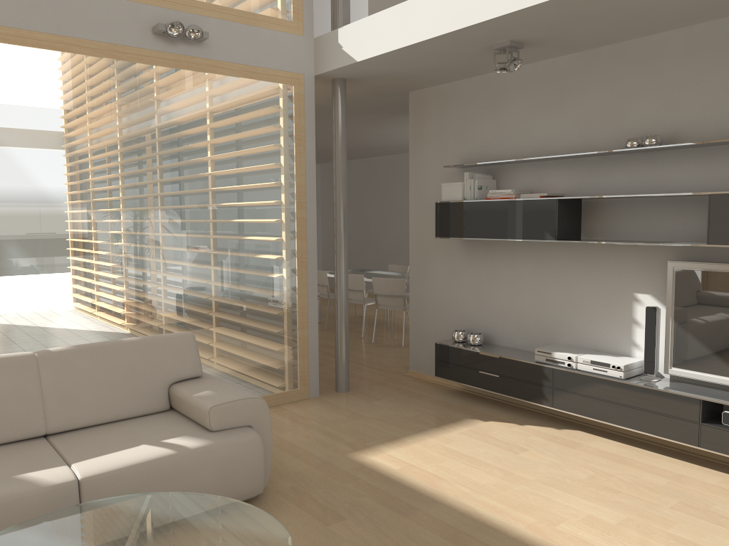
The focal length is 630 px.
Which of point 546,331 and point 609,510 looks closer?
point 609,510

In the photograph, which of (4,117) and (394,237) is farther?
(394,237)

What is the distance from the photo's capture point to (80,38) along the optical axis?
160 inches

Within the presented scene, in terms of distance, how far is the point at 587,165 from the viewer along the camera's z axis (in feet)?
14.8

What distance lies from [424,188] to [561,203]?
1.67 meters

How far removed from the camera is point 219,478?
3150 millimetres

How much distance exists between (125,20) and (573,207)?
11.0 feet

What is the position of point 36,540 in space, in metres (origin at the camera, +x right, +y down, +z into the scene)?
(-1.19, 0.98, 2.30)

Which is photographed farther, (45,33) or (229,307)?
(229,307)

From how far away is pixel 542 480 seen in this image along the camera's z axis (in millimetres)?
3661

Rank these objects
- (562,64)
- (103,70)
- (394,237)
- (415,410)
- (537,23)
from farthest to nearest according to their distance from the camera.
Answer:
1. (394,237)
2. (415,410)
3. (562,64)
4. (103,70)
5. (537,23)

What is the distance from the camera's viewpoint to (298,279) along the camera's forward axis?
5.23 metres

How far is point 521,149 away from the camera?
4961mm

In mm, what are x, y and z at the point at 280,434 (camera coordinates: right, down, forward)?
(-595, 1148, 4494)

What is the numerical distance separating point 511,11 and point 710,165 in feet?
5.07

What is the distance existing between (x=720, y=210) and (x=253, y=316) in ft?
10.8

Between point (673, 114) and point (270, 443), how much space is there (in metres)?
3.21

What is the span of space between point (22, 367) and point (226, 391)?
1036 millimetres

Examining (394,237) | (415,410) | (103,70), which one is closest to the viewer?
(103,70)

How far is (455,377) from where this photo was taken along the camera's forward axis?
17.2ft

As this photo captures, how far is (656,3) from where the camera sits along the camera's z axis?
11.4 feet

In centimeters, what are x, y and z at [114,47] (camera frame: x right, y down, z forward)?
(-166, -151, 421)

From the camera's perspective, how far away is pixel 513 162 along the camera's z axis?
4909 mm
